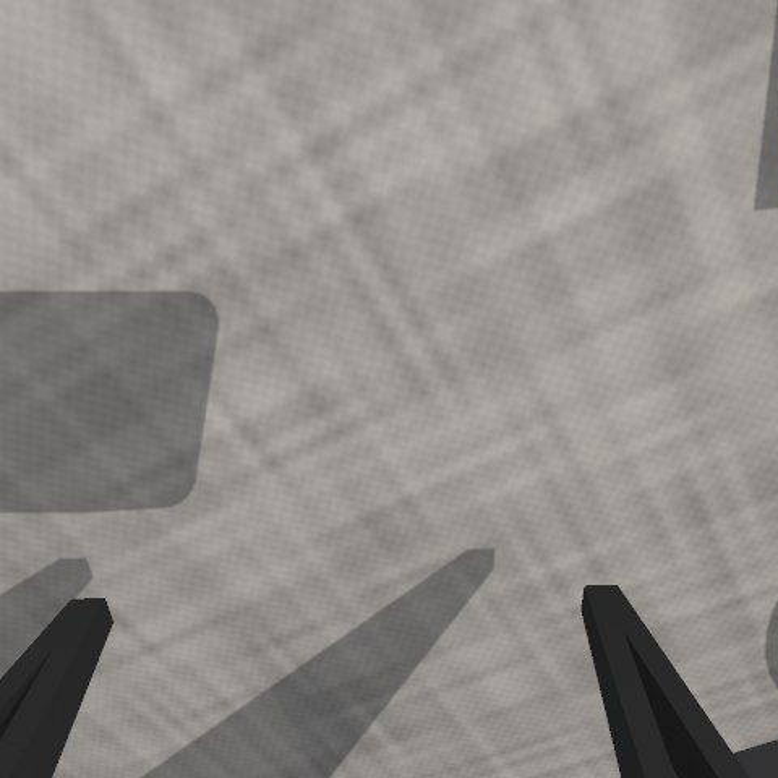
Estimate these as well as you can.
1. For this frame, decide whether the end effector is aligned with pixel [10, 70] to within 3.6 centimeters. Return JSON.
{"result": false}
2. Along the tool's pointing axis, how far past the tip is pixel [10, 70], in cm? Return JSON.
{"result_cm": 2.4}
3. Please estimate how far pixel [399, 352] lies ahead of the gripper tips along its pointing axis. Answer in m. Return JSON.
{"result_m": 0.023}
